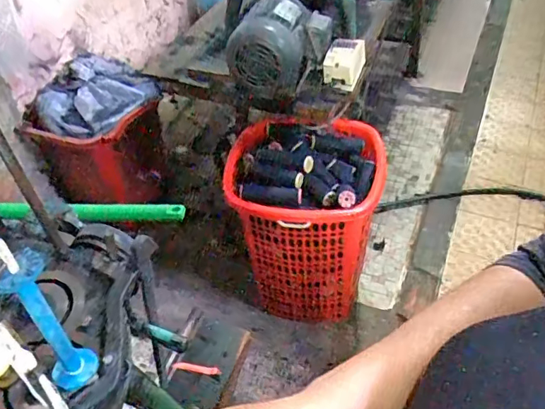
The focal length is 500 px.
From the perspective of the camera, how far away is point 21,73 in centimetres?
142.6

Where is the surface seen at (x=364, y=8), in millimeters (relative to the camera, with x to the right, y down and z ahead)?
(269, -577, 1491)

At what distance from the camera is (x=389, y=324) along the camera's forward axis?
1543 mm

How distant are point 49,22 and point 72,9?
0.328ft

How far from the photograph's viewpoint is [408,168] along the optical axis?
1.937 meters

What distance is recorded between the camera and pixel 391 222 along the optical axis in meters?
1.745

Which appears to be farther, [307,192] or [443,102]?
[443,102]

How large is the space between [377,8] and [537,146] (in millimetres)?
833

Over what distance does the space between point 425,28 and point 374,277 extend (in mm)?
1270

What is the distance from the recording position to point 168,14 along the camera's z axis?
6.260ft

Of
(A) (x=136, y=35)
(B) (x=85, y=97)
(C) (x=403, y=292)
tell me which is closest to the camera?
(B) (x=85, y=97)

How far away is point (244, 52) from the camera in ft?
3.653

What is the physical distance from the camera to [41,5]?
1.449 m

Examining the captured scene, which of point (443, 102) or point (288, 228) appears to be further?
point (443, 102)

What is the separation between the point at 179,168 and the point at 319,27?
2.689 ft

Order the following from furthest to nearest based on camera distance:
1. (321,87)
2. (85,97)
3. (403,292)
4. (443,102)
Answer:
(443,102) → (403,292) → (85,97) → (321,87)

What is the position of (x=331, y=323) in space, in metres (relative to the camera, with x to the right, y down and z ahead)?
(0.175, 0.353, 1.496)

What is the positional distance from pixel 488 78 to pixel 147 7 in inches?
52.43

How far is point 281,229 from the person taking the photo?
1247 millimetres

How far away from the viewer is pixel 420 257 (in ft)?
5.444

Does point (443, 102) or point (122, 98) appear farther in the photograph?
point (443, 102)

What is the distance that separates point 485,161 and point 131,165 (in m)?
1.249

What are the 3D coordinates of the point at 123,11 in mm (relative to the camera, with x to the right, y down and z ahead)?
(-519, -669, 1716)
